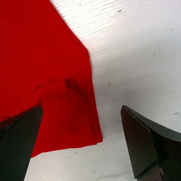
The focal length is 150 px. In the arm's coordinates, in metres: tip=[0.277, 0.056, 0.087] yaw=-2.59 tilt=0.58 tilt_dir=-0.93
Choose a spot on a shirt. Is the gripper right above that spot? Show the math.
Shirt: at (68, 121)
Spot straight below the gripper: (86, 88)
Offset right in the picture ≈ -0.029 m
Offset up in the picture ≈ -0.057 m
Picture right, in the arm's axes = (cos(yaw), sin(yaw)) = (cos(-2.59), sin(-2.59)) = (-0.852, -0.524)
Picture up, in the arm's axes = (-sin(yaw), cos(yaw)) = (0.524, -0.852)
Move = offset right × picture right + offset up × picture up = -0.029 × (-0.852, -0.524) + (-0.057) × (0.524, -0.852) = (-0.005, 0.064) m
Goal = tip + move = (0.277, 0.056) + (-0.005, 0.064) = (0.272, 0.120) m
Distance to move = √((-0.005)² + 0.064²) = 0.064 m
Lined up (within 0.02 m)? 0.064 ≥ 0.02, so no
